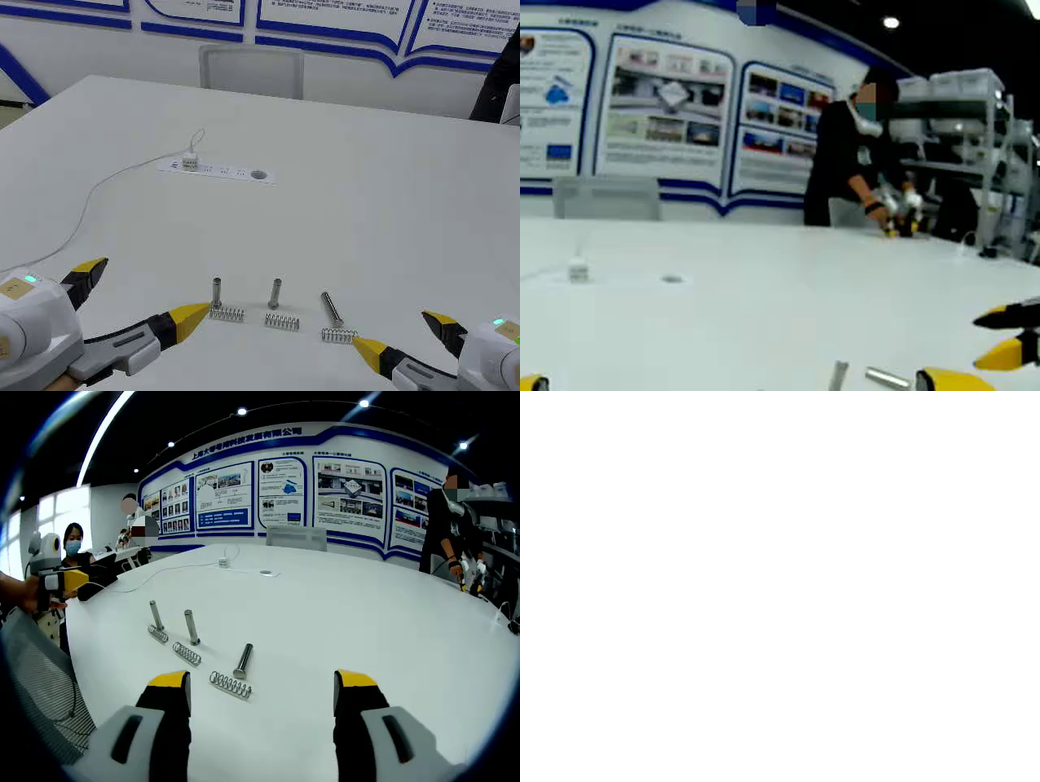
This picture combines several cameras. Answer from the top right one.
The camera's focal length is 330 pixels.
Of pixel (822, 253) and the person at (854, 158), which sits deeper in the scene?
the person at (854, 158)
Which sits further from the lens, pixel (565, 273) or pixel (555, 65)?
pixel (555, 65)
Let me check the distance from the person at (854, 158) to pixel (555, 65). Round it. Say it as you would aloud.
one hundred ninety-four centimetres
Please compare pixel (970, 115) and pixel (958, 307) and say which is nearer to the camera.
pixel (958, 307)
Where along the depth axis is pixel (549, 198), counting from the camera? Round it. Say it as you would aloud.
one hundred seventy-five centimetres
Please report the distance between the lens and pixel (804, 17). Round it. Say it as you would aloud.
two hundred sixty-eight centimetres
